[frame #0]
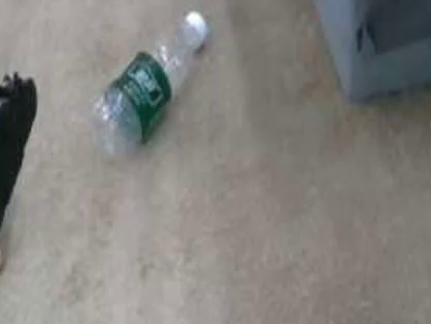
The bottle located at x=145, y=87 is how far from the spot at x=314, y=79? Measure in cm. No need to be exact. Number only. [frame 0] 20
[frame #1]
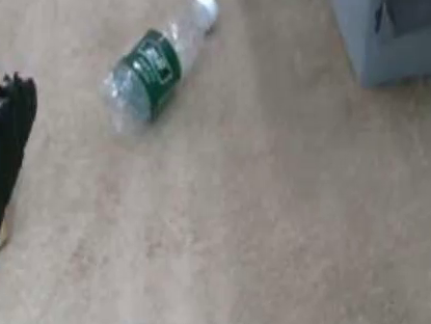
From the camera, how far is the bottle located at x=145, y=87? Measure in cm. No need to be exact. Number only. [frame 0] 57
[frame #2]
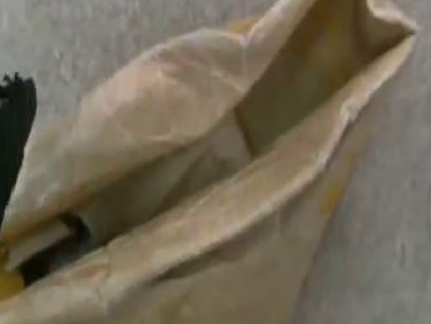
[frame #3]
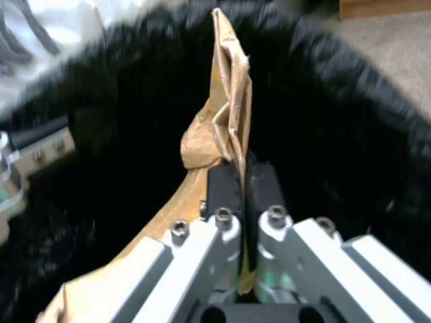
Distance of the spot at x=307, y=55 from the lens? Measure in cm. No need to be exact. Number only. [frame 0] 63
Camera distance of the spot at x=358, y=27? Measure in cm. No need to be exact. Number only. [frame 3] 89
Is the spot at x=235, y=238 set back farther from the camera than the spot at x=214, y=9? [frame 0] no
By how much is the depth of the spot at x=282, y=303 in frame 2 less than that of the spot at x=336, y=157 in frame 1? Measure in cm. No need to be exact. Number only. 39
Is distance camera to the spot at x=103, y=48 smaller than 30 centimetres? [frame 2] yes
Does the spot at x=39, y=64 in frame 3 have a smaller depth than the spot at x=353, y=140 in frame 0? yes
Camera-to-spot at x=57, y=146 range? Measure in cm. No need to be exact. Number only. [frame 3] 14
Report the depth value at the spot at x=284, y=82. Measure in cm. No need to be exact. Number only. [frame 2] 13
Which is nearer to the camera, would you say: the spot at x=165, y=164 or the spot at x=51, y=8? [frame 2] spot at x=165, y=164
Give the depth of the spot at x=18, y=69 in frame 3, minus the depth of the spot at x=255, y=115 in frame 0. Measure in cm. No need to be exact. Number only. -23
